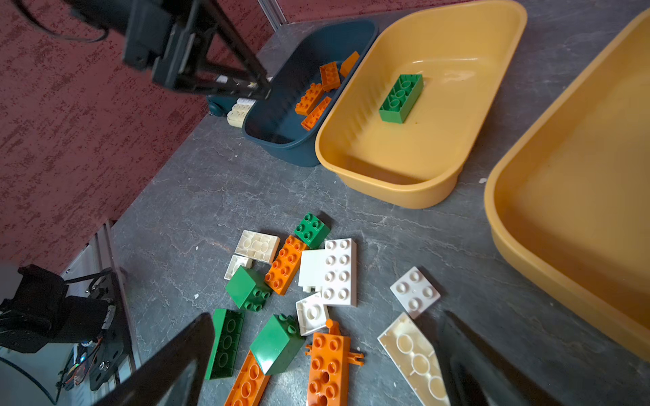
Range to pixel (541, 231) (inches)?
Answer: It's 7.6 inches away.
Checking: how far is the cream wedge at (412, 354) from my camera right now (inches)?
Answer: Maybe 7.1 inches.
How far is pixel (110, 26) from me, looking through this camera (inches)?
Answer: Roughly 6.7 inches from the viewpoint.
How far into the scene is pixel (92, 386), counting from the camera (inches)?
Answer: That's 13.5 inches.
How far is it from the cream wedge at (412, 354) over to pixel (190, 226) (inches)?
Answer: The distance is about 16.1 inches.
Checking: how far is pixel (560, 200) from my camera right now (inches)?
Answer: That's 7.7 inches.
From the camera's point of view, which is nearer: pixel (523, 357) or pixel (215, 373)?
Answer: Pixel (523, 357) is closer.
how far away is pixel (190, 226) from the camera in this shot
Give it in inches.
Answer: Around 16.9 inches.
